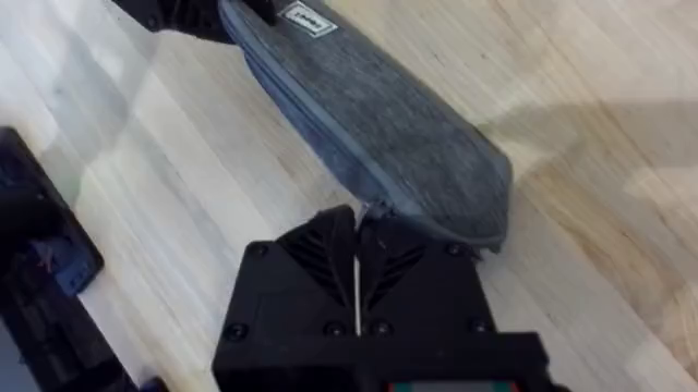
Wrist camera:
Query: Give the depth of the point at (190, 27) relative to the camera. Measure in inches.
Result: 9.7 inches
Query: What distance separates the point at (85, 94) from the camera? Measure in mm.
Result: 405 millimeters
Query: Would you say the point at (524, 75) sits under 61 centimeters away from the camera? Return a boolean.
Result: true
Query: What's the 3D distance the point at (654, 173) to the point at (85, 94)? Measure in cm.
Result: 49.1 centimeters
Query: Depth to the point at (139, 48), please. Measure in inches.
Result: 14.6 inches
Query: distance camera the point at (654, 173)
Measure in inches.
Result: 9.4 inches
